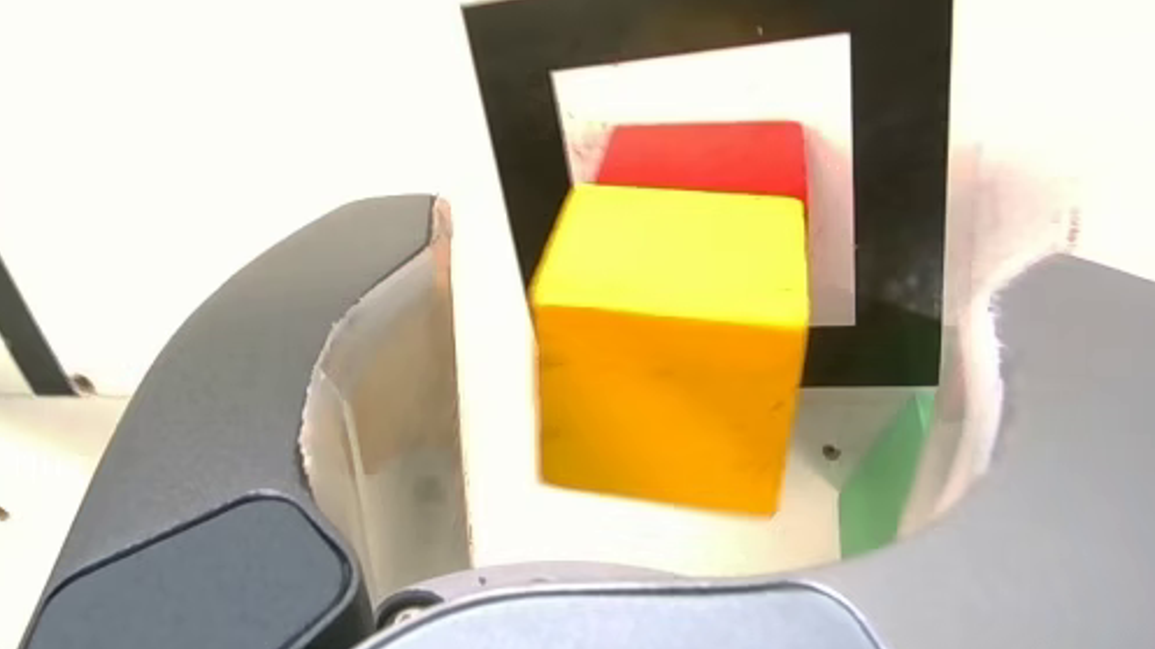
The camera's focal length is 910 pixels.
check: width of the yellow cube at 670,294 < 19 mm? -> no
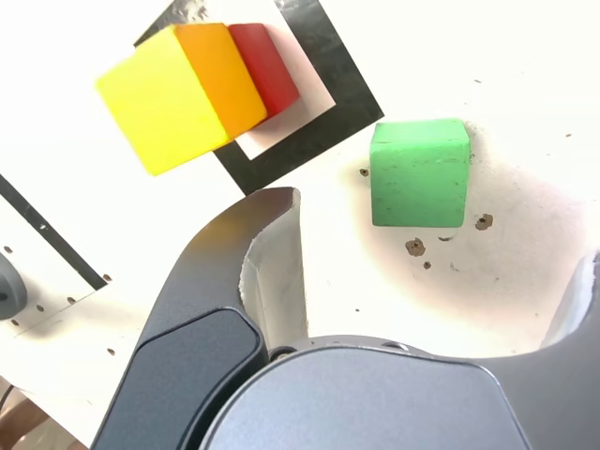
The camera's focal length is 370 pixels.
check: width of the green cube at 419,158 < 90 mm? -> yes
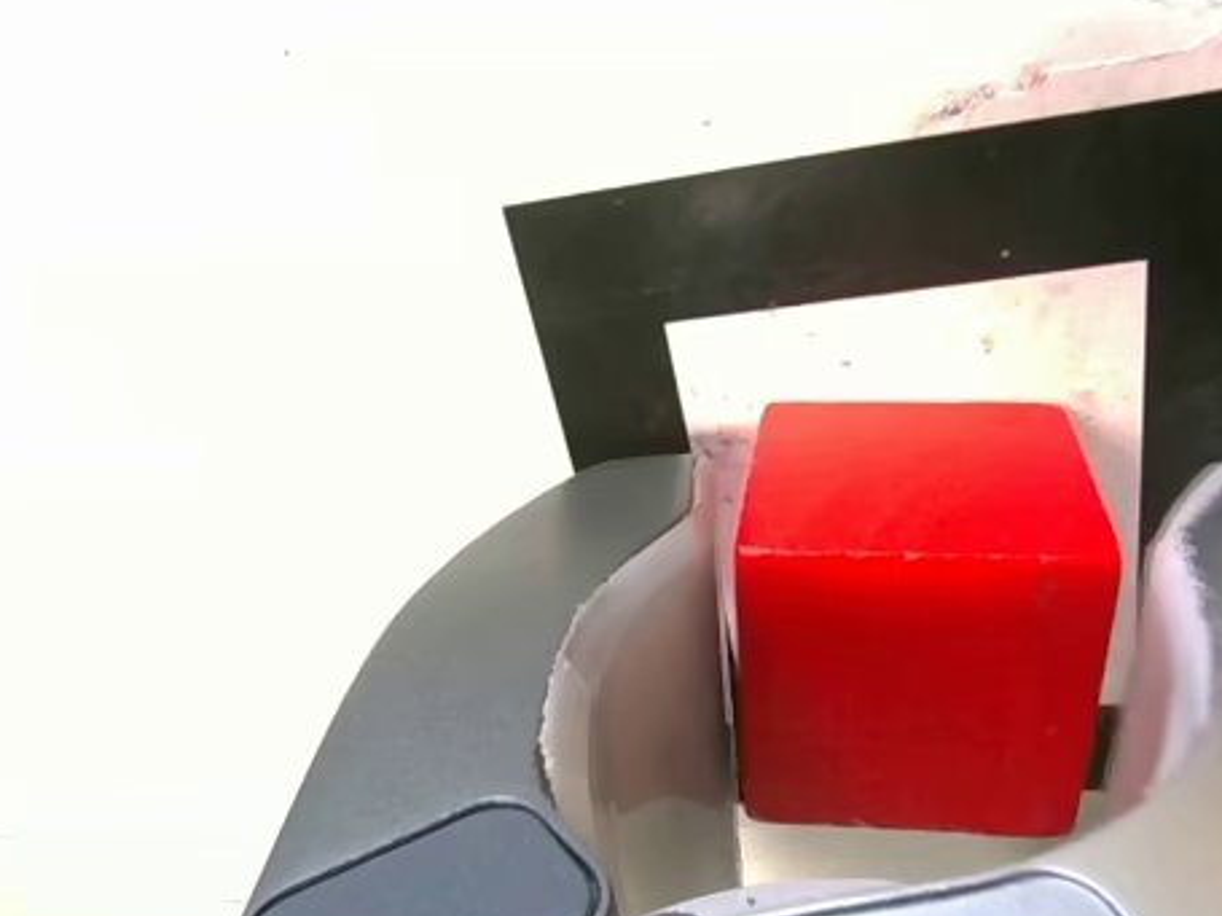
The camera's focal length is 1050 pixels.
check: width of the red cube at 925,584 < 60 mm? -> yes
